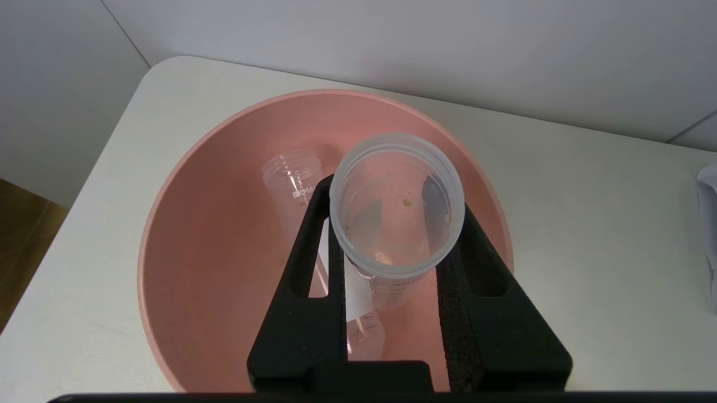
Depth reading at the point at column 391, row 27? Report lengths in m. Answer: 0.214
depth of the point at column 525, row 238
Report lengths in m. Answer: 0.226
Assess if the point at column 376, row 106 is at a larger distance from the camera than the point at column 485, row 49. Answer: no
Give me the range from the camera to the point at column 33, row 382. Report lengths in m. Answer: 0.196
